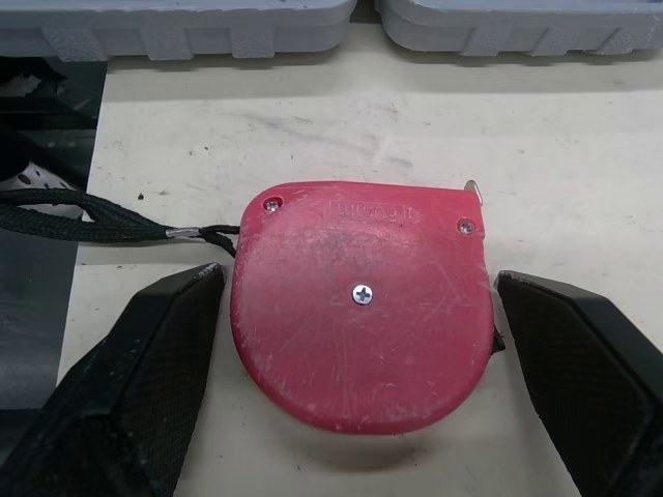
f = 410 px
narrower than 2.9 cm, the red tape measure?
No
